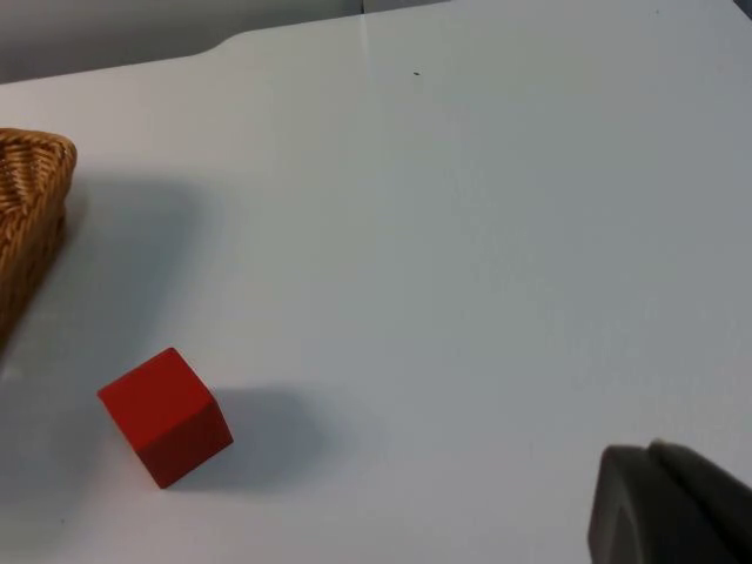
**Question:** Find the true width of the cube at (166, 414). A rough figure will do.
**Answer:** 5 cm

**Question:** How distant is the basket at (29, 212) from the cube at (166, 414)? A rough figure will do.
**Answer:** 20 cm

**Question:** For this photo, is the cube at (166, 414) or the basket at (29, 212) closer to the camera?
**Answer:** the cube

